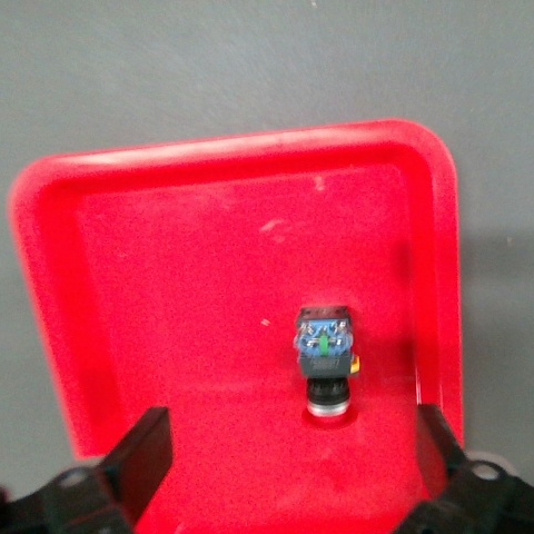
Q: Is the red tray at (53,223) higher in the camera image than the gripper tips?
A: Yes
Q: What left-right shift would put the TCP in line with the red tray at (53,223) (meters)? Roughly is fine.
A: Left: 0.16 meters
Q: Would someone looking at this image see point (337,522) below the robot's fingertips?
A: Yes
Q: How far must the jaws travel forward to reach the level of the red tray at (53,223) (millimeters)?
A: 111 millimeters
